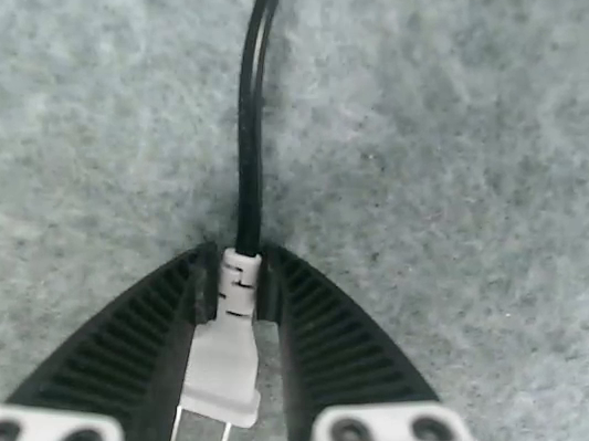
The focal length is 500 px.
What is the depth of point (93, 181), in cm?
11.0
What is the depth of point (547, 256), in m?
0.132
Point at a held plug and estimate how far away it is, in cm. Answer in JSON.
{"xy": [223, 357], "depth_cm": 12.1}
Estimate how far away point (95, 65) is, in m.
0.102
